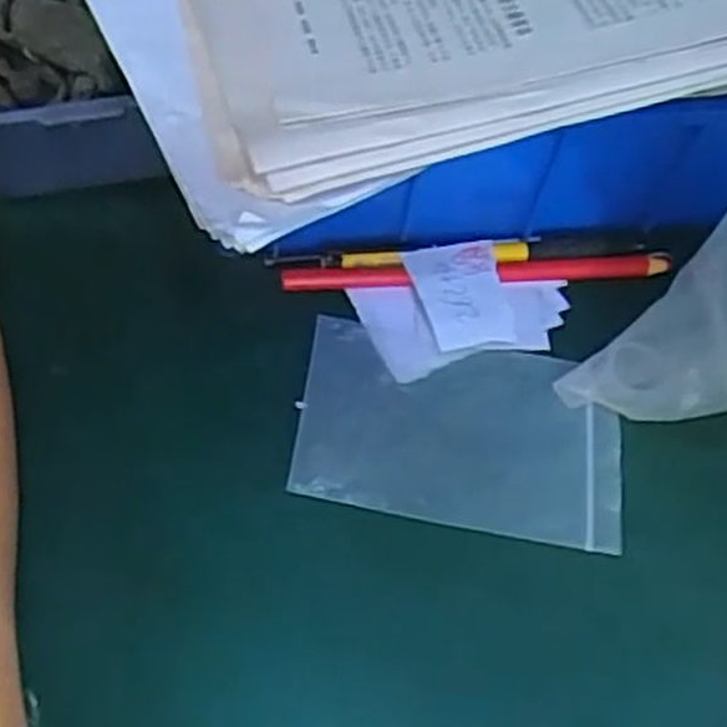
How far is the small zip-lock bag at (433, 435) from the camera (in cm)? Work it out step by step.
Edges: (301, 405), (620, 464)
True size across the line of sight ≈ 12.6 cm
Apparent size = √((620 - 301)² + (464 - 405)²) = 324 px
Focal length ≈ 920 px
Depth = focal length × true size / apparent size = 920 × 12.6 / 324 = 35.8 cm
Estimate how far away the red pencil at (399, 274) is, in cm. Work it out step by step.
Edges: (281, 282), (673, 265)
True size across the line of sight ≈ 16.9 cm
Apparent size = √((673 - 281)² + (282 - 265)²) = 392 px
Depth = focal length × true size / apparent size = 920 × 16.9 / 392 = 39.7 cm
